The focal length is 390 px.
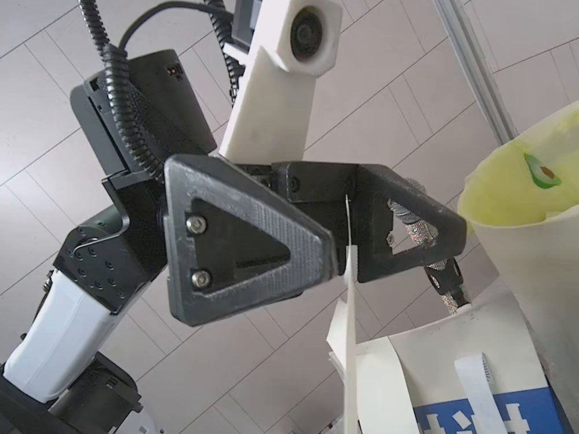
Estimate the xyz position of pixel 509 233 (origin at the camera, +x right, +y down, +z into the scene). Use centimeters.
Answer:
(20.2, 1.4, 33.5)

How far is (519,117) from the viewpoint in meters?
0.750

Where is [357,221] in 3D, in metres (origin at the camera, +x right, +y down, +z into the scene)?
(0.043, 0.003, 0.240)

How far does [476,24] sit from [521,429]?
2.232ft

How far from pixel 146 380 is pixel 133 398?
0.362m

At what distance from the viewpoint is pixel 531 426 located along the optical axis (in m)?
0.296

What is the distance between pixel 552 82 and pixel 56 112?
82.5 cm

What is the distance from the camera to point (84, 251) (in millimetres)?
297

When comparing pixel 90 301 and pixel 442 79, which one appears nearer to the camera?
pixel 90 301

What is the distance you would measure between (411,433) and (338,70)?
2.046 ft

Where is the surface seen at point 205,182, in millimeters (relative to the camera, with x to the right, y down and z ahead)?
(-34, -12, 173)

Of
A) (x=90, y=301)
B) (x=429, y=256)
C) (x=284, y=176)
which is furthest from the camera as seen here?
(x=90, y=301)

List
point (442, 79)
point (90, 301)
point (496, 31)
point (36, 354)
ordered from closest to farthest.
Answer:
1. point (90, 301)
2. point (36, 354)
3. point (496, 31)
4. point (442, 79)

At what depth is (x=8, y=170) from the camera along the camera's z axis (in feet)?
2.351

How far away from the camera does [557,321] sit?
355mm

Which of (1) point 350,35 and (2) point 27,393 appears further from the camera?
(1) point 350,35

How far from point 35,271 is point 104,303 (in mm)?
506

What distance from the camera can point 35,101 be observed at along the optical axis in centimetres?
71.6

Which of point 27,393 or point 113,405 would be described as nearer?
point 27,393

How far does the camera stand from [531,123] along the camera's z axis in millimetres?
730

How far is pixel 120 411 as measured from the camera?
1.425 feet

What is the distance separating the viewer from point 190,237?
0.592 feet

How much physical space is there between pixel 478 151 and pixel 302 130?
71.7 cm
